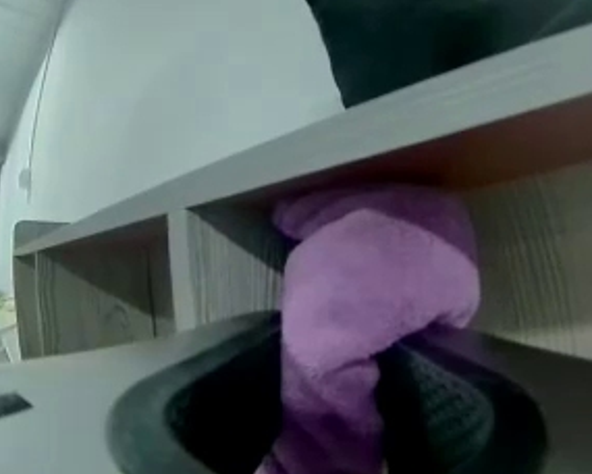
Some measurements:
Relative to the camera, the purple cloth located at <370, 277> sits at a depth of nine centimetres.
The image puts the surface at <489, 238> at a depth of sixteen centimetres.
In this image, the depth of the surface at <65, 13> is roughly one hundred fourteen centimetres.
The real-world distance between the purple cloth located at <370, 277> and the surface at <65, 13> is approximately one hundred ninety-three centimetres.
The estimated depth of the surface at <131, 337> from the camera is thirty-seven centimetres.
